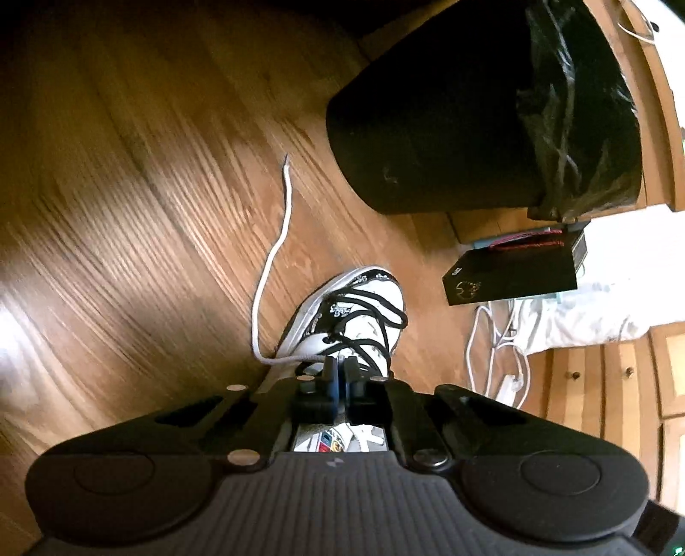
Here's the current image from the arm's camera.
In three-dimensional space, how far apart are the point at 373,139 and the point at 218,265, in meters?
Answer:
approx. 0.203 m
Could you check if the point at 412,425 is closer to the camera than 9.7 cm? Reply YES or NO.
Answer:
YES
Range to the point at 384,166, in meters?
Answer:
approx. 0.319 m
